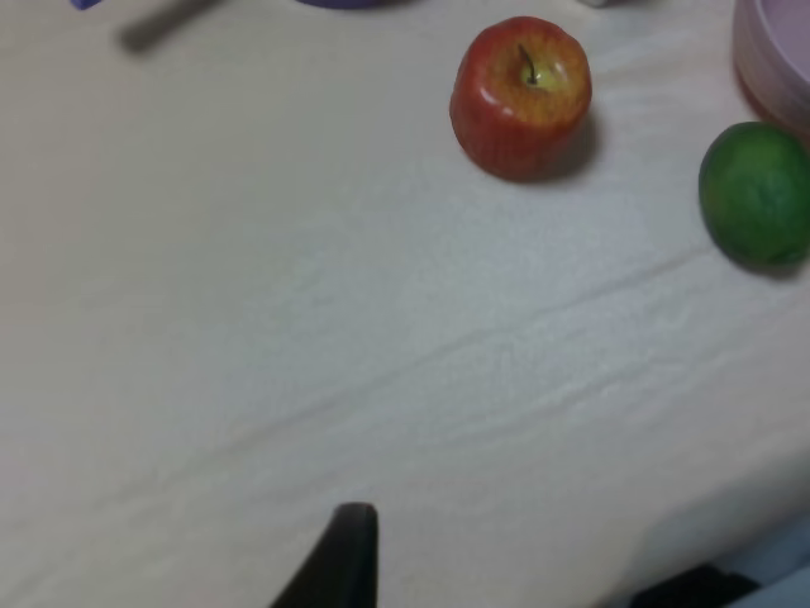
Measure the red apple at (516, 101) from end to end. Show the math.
Real span ~ 8.3 cm
Edges: (480, 168), (558, 26)
Span in the image = sqrt((558 - 480)**2 + (168 - 26)**2) = 162 px
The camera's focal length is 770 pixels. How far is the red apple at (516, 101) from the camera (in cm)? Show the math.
Distance from the camera = focal length * real span / span in the image = 770 * 8.3 / 162 = 39.5 cm
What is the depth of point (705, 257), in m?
0.43
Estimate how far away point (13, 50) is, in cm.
42.4
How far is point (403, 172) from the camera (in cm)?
42.8
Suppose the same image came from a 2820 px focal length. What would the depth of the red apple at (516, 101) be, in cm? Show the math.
Distance from the camera = focal length * real span / span in the image = 2820 * 8.3 / 162 = 144.5 cm
